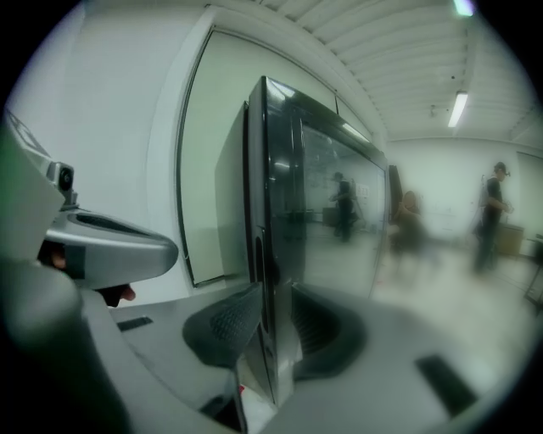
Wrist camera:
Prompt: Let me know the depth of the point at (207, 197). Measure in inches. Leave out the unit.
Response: 27.3

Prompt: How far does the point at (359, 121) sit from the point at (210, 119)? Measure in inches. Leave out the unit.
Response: 110.4

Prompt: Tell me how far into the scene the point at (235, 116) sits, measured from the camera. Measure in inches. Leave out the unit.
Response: 28.1

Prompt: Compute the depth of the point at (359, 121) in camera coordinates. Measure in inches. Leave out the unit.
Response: 75.9

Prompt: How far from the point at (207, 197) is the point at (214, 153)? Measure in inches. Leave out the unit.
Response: 10.7

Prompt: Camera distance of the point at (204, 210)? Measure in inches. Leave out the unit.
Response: 27.1

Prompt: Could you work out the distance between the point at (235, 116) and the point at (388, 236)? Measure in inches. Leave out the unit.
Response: 98.3

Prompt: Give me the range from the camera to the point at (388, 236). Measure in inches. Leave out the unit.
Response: 65.0

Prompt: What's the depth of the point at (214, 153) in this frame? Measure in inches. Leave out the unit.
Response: 26.9

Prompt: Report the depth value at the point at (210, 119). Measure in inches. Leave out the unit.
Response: 24.8

